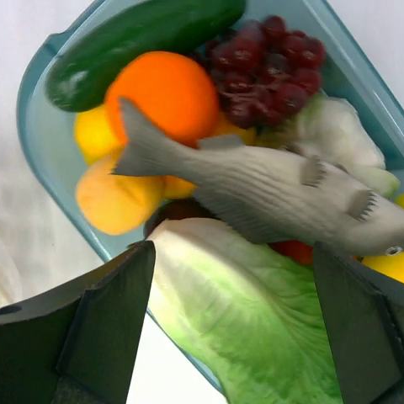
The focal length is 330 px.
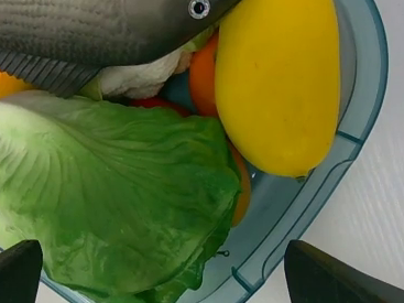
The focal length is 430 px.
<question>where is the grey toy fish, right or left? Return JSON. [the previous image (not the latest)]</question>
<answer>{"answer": "right"}</answer>
